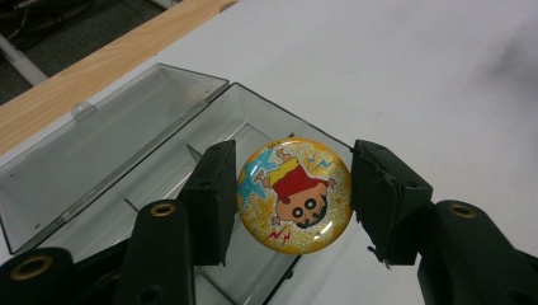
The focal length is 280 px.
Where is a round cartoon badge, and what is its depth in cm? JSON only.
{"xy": [293, 182], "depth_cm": 9.1}
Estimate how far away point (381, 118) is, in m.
0.26
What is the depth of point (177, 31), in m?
0.37
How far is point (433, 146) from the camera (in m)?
0.24
